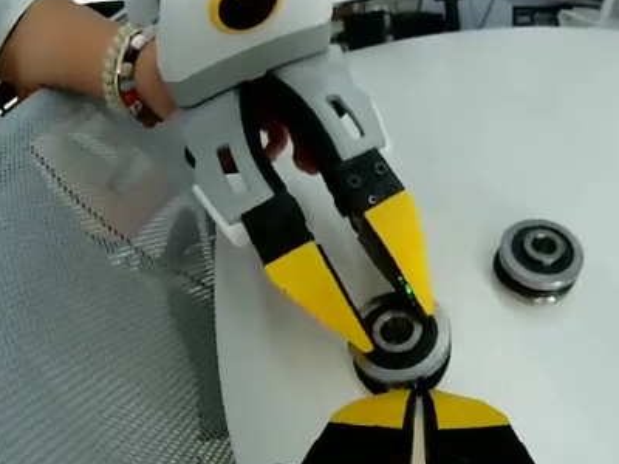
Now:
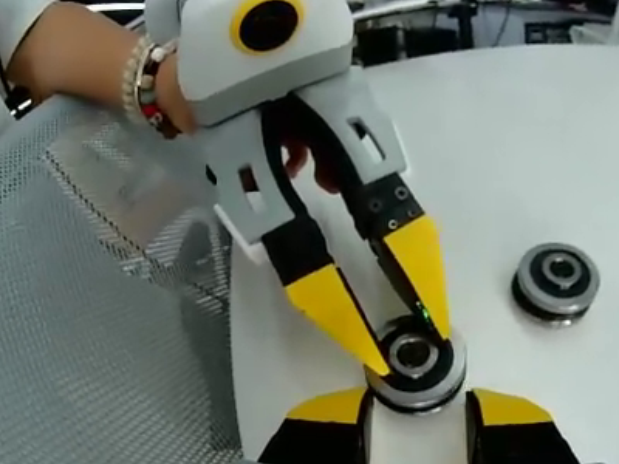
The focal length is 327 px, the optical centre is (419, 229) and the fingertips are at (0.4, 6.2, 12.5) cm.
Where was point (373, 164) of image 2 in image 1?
[352, 141]
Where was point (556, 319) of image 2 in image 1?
[540, 296]
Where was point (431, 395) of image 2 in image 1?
[416, 373]
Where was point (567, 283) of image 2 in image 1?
[549, 260]
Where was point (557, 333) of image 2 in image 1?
[540, 310]
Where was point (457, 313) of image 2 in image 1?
[439, 289]
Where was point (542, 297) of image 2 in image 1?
[524, 274]
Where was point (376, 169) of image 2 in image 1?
[355, 145]
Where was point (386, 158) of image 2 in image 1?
[365, 135]
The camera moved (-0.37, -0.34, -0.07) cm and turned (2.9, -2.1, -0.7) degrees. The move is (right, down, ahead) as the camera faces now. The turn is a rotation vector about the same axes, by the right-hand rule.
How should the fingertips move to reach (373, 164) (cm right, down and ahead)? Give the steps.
Match in image 1: (352, 141)
Lens distortion: small
With the camera's turn undone = (352, 141) rotated by (-2.9, 2.1, 0.7) degrees = (366, 158)
Parallax in x = 366 − 373 = -7 px, too small to triangulate
Estimated depth ≈ 13.1 cm
Right of the camera = (x − centre x) × depth / focal length = (373 − 419) × 13.1 / 327 = -1.8 cm
Down from the camera = (y − centre y) × depth / focal length = (164 − 229) × 13.1 / 327 = -2.6 cm
From the fingertips = (right, down, depth) − fingertips = (-1.8, -2.6, 13.1) − (0.4, 6.2, 12.5) = (-2.2, -8.8, 0.6) cm
If I closed now, would that point be between the fingertips? no
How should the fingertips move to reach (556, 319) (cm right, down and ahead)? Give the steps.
Match in image 1: (540, 296)
Lens distortion: too large to triangulate
Estimated depth ≈ 13.9 cm
Right of the camera ≈ 6.4 cm
Down from the camera ≈ 4.2 cm
From the fingertips = (right, down, depth) − fingertips = (6.4, 4.2, 13.9) − (0.4, 6.2, 12.5) = (6.0, -2.0, 1.4) cm
If I closed now, would that point be between the fingertips? no
